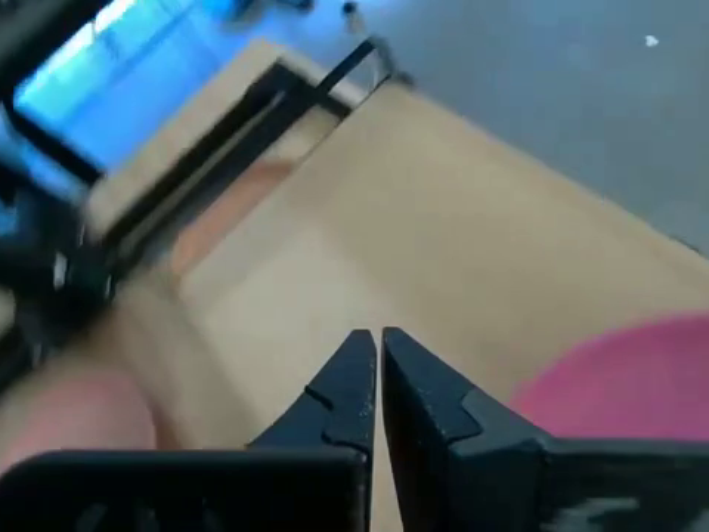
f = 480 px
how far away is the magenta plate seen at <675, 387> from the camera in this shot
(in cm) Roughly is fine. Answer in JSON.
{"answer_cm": 17}
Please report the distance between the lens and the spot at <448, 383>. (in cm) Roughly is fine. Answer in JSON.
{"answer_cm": 8}
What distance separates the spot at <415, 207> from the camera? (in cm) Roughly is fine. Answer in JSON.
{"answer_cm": 26}
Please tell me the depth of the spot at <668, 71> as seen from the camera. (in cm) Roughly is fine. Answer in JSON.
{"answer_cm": 123}
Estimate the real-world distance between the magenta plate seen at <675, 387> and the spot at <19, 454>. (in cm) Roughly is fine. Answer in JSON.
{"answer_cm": 57}
